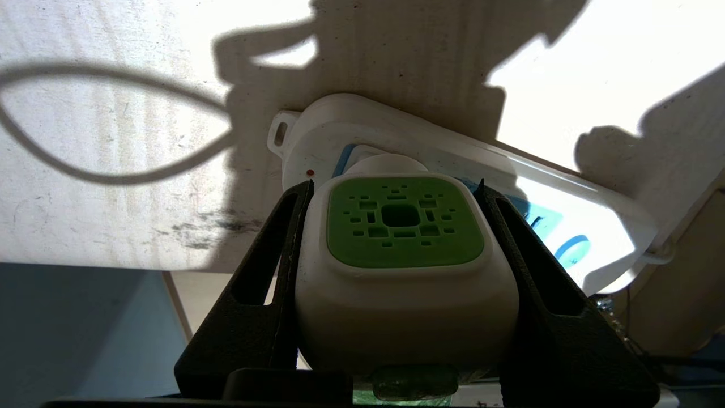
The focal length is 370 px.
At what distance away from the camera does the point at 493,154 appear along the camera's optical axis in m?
0.142

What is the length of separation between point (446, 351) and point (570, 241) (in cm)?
11.5

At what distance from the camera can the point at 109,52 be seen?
5.34 inches

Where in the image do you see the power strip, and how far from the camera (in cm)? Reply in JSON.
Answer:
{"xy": [362, 130], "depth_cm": 12.6}

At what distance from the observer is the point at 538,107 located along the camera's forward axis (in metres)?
0.160

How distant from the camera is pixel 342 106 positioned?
132 millimetres

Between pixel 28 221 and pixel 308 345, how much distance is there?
184mm

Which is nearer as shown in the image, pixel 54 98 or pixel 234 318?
pixel 234 318

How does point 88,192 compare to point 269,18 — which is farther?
point 88,192

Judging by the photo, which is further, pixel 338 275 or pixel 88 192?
pixel 88 192

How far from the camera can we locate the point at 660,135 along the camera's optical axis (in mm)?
172

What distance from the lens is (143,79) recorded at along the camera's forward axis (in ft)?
0.467

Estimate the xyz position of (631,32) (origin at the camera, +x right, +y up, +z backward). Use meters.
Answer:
(0.107, 0.070, -0.145)

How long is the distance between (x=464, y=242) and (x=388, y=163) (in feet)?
0.139

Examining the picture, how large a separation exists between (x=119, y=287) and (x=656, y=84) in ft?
4.093

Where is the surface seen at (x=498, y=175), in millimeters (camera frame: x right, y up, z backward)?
(51, 12, -138)

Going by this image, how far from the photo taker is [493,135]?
0.546 ft

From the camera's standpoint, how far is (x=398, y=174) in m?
0.097
